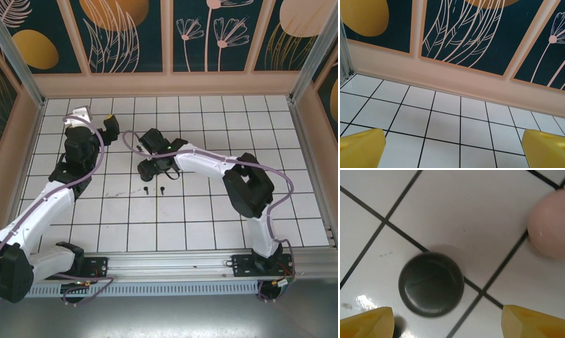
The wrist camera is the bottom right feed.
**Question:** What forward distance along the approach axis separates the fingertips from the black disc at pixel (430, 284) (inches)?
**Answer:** 1.6

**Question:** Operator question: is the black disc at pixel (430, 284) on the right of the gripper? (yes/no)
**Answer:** no

